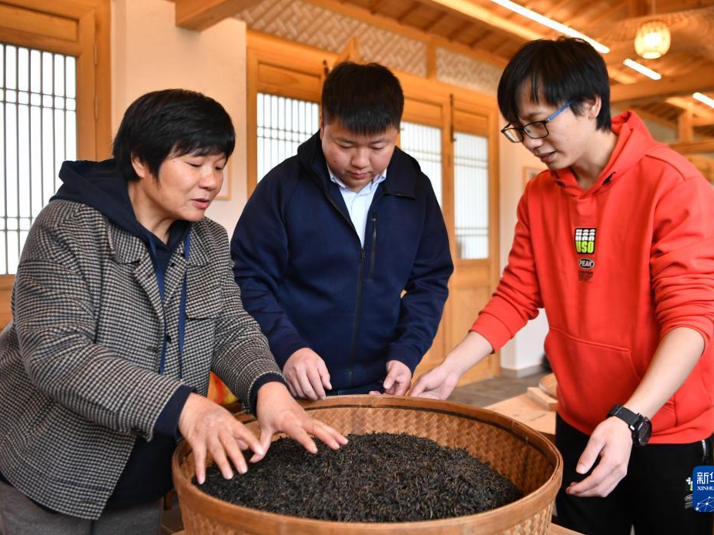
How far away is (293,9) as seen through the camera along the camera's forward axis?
4.33 metres

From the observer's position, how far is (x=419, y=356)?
153 centimetres

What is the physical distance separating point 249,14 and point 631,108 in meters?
6.09

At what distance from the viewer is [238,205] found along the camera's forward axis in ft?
12.7

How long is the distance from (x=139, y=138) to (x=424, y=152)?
456 cm

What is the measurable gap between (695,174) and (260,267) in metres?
0.97

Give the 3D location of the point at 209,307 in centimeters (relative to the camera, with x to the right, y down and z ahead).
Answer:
(-29, 8, 122)

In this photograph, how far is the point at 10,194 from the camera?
10.2 feet

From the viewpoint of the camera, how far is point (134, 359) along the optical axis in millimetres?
1097

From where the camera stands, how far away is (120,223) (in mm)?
1097

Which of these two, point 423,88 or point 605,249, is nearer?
point 605,249

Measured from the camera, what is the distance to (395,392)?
142 centimetres

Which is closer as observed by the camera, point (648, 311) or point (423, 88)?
point (648, 311)

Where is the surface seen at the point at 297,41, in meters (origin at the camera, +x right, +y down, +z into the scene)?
(-0.42, -1.59, 4.35)

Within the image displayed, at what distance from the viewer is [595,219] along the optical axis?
126 cm

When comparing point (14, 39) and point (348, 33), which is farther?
point (348, 33)

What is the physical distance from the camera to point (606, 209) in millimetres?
1231

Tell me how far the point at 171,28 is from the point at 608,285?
3001 millimetres

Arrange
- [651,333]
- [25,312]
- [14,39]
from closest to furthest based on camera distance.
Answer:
1. [25,312]
2. [651,333]
3. [14,39]

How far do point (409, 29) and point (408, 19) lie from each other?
8cm

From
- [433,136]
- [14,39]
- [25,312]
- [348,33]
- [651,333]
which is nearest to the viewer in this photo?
[25,312]

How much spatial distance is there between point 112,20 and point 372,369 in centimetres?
273

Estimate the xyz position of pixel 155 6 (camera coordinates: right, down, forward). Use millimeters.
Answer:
(-1081, -1405, 3353)
